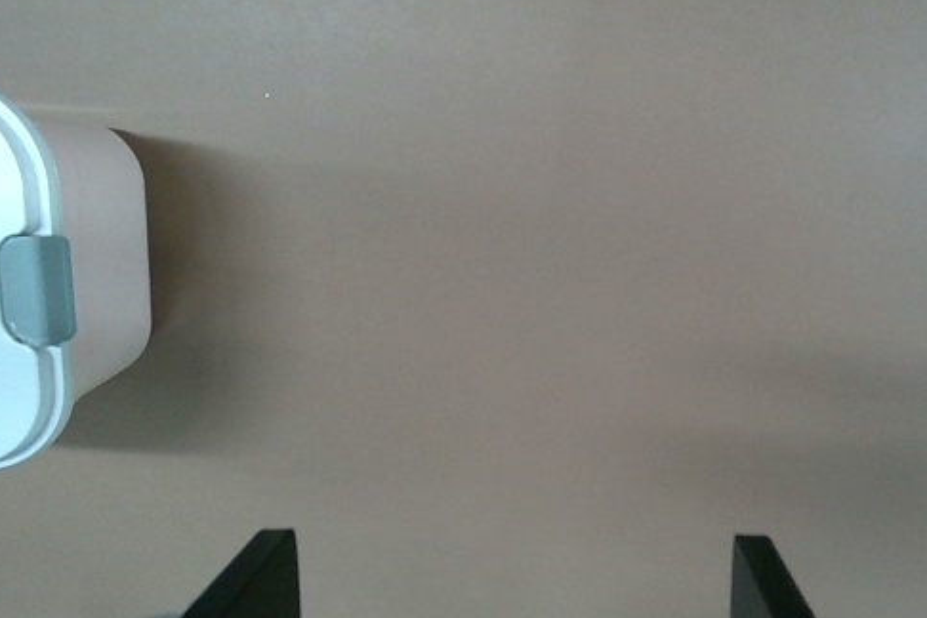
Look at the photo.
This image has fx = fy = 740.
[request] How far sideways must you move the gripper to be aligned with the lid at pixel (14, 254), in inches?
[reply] left: 11.9 in
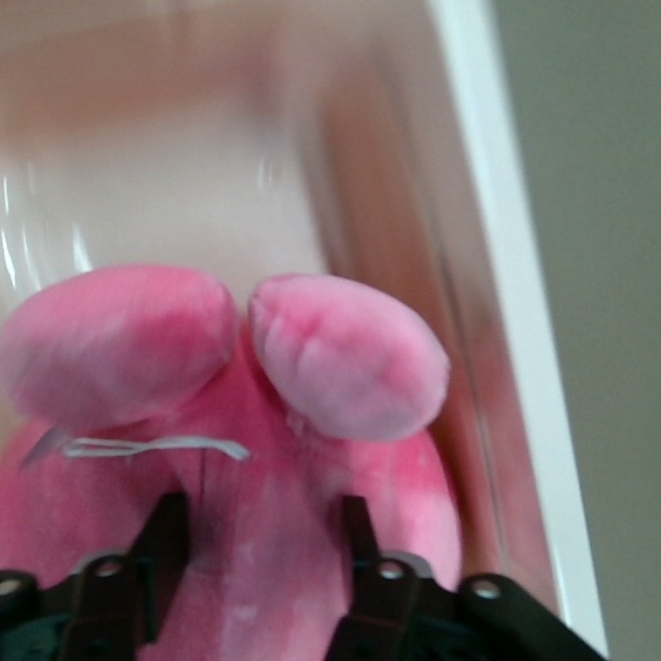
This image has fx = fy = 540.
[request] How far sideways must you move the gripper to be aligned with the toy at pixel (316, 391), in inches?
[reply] right: 0.6 in
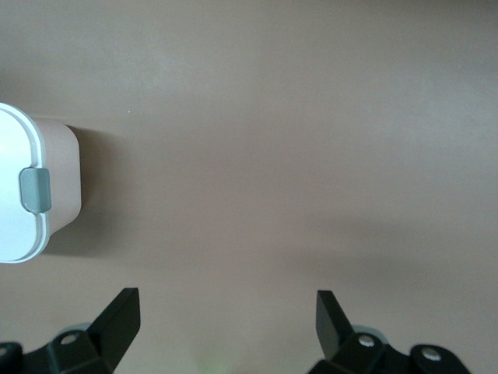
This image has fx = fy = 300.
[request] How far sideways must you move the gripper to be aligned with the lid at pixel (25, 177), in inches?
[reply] left: 11.9 in
